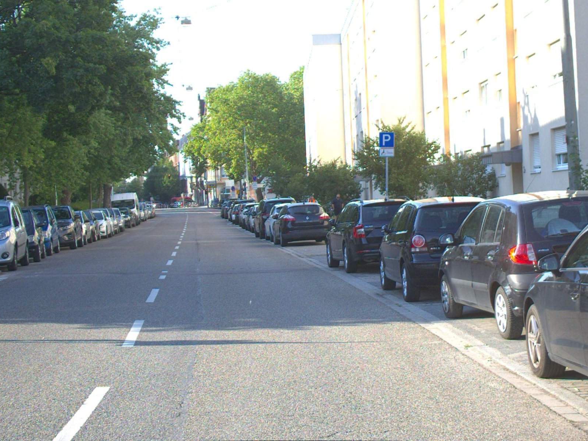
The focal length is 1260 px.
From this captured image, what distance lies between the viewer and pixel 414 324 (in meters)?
16.1

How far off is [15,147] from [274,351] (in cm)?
4848

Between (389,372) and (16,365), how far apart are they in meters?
3.77

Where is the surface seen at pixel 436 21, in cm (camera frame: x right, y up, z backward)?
(827, 1153, -7329)

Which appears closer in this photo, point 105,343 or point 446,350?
point 446,350

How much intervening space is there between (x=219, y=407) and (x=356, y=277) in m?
16.1

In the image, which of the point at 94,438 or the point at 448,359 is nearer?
the point at 94,438

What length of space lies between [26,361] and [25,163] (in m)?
51.5

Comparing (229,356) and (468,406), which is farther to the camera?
(229,356)

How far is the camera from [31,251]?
31802mm

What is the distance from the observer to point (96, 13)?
157 ft

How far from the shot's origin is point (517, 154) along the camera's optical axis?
46.1 metres

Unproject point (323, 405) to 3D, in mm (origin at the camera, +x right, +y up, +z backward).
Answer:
(230, -1441, -9881)

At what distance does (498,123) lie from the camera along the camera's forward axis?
2104 inches

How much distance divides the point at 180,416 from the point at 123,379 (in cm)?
214

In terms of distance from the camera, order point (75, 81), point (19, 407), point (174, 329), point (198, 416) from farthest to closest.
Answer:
point (75, 81) → point (174, 329) → point (19, 407) → point (198, 416)

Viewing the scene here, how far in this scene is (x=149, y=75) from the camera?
45270mm

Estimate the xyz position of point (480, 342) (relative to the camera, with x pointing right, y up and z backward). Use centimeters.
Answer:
(204, -133, -1381)

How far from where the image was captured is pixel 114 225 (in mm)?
62215

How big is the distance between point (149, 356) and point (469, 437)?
5409 mm

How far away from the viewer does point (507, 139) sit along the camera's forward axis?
169ft

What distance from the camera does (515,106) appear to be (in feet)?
162

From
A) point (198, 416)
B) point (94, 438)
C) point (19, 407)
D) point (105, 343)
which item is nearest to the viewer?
point (94, 438)
